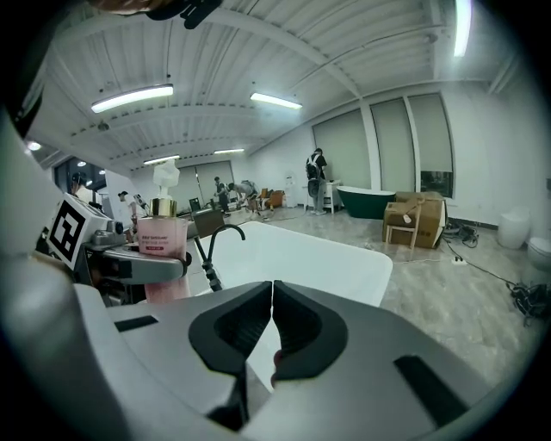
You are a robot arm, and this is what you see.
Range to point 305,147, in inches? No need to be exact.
Roughly 147 in from the viewpoint.

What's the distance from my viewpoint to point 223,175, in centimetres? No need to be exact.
Point 223,175 sits about 543 cm away.

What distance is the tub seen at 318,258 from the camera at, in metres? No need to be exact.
About 0.90 m from the camera.

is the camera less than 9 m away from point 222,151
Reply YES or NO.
YES

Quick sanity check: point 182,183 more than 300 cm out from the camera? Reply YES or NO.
YES

